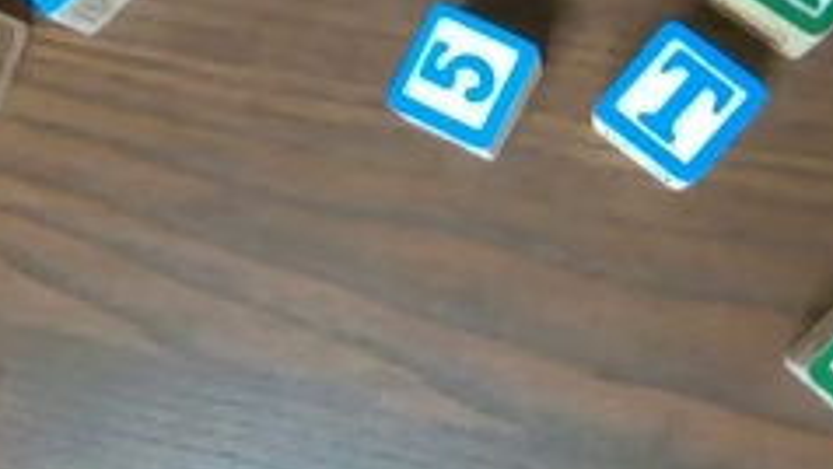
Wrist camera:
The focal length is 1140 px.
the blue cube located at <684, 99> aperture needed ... 3 centimeters
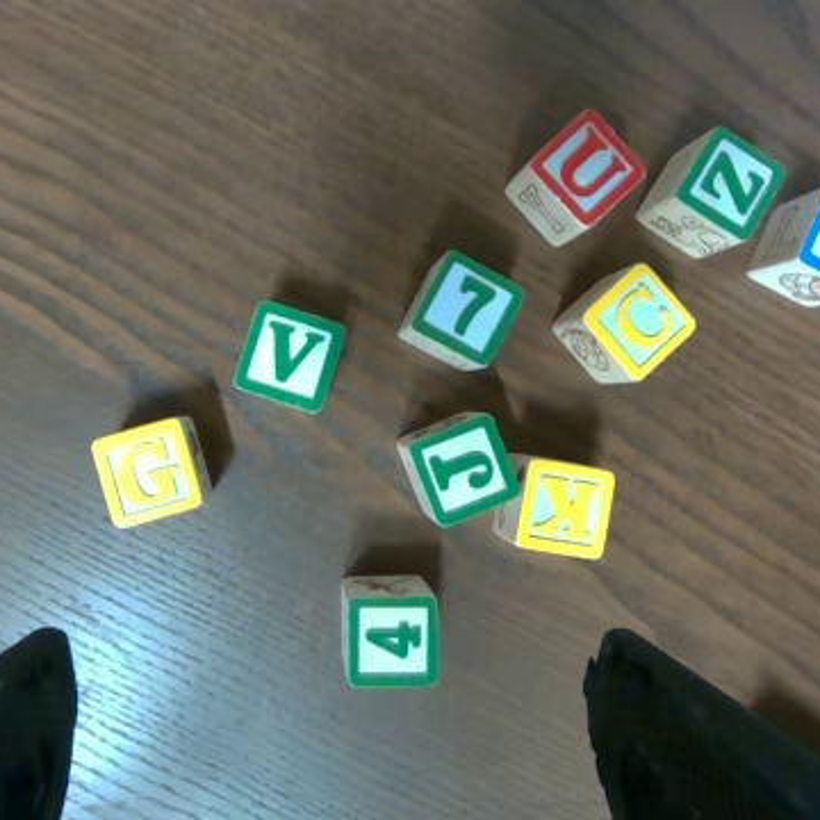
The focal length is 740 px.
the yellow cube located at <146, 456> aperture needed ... 3 centimeters
